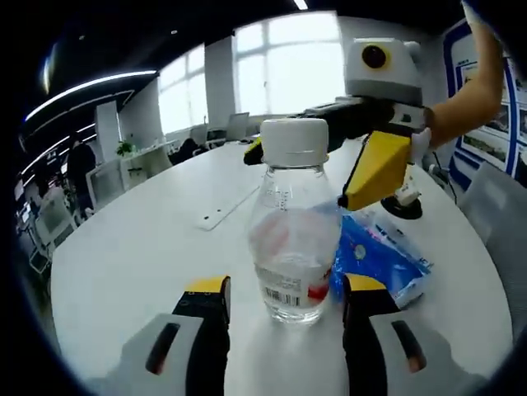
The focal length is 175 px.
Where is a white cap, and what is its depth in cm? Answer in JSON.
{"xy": [295, 141], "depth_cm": 6.8}
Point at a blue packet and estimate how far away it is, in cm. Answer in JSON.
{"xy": [381, 256], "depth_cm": 16.6}
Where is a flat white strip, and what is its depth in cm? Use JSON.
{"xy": [227, 211], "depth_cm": 35.3}
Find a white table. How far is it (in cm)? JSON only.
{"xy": [140, 247], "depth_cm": 25.1}
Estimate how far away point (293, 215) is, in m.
0.078
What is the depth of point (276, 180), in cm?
7.8
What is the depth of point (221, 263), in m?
0.229
